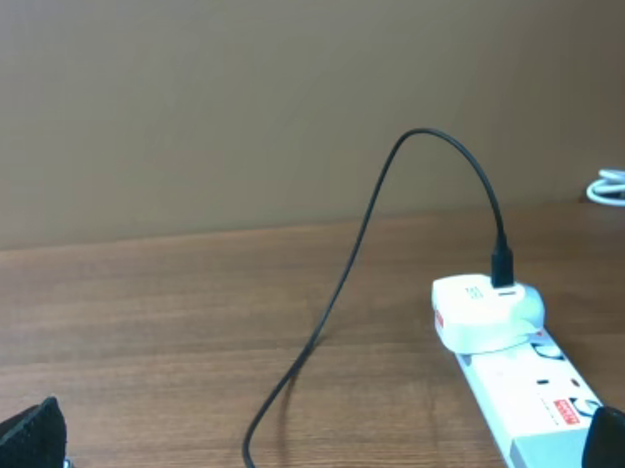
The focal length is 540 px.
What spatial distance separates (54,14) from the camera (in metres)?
0.545

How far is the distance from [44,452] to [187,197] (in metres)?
0.558

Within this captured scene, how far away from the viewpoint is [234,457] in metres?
0.332

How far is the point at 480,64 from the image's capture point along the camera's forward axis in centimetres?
56.6

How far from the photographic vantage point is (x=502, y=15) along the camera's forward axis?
54.5 cm

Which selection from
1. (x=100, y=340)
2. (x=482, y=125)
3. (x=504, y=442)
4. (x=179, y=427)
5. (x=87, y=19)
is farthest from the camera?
(x=482, y=125)

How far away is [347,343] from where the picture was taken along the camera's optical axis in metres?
0.423

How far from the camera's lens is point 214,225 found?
64.8 centimetres

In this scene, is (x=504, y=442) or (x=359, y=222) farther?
(x=359, y=222)

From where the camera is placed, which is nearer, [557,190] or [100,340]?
[100,340]

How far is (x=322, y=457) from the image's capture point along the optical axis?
324 millimetres

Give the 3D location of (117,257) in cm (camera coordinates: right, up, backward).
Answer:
(-21.9, -2.6, -61.1)

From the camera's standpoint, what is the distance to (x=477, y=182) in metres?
0.623

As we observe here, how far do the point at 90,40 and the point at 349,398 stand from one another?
44.2cm

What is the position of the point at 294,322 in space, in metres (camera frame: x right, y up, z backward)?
(-0.015, -0.075, -0.457)

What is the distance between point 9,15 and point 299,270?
0.388 metres

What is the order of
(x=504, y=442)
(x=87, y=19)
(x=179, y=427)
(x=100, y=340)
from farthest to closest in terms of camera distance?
1. (x=87, y=19)
2. (x=100, y=340)
3. (x=179, y=427)
4. (x=504, y=442)

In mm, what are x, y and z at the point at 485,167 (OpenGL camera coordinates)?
(199, 76, -615)

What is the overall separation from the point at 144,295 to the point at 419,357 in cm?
27.5

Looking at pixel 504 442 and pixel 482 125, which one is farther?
pixel 482 125

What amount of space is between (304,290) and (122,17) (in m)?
0.330

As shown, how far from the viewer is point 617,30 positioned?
0.551m

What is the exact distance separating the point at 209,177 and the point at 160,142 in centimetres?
6.5
